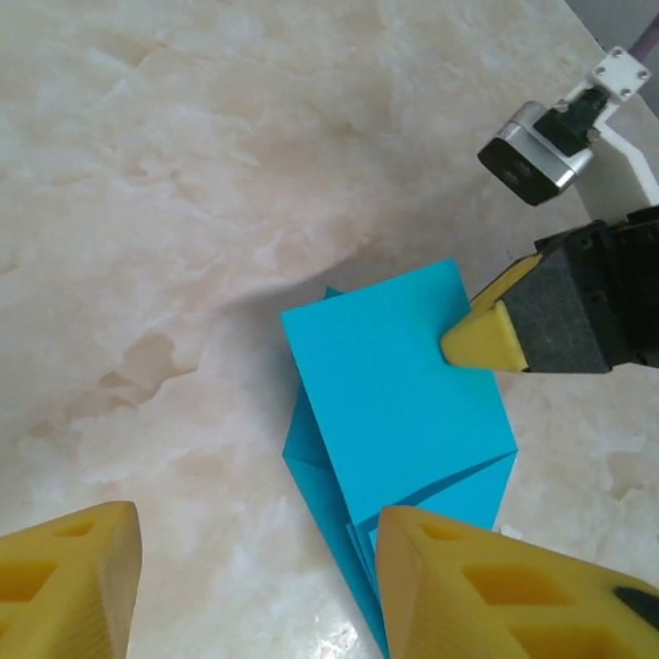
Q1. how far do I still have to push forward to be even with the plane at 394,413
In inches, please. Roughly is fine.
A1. 6

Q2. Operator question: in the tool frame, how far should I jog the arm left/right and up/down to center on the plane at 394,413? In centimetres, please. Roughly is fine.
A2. 6 to the right and 7 down

